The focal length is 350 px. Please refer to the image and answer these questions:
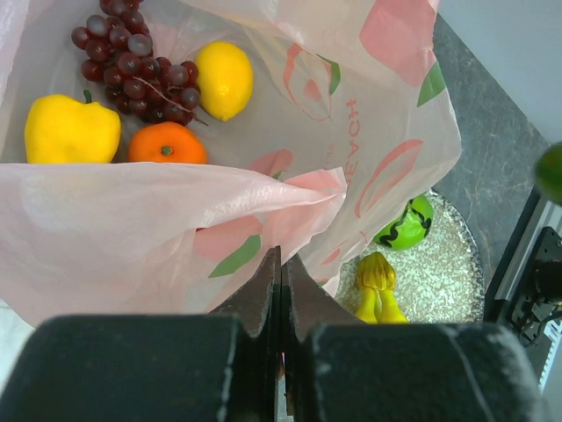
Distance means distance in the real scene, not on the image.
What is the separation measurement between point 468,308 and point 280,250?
44.5 centimetres

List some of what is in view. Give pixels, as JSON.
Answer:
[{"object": "plastic bag", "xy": [176, 221]}]

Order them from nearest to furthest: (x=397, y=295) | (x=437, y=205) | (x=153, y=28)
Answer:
(x=153, y=28) < (x=397, y=295) < (x=437, y=205)

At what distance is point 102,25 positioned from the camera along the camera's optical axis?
0.324 m

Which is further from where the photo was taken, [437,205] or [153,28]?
[437,205]

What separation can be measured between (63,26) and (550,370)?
79.0 cm

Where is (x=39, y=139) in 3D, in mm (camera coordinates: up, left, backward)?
(60, 202, -280)

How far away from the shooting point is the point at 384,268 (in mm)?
384

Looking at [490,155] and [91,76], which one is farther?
[490,155]

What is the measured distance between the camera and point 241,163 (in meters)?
0.387

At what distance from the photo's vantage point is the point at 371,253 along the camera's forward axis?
0.442 metres

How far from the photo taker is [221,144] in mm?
390

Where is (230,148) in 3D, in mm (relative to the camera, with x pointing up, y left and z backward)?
(73, 63, -391)

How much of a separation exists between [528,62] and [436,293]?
0.464 meters

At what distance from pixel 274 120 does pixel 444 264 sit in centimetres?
31.4

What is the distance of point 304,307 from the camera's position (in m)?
0.085

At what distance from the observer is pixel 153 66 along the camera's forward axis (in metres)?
0.329

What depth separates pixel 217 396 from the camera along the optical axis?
1.18 inches
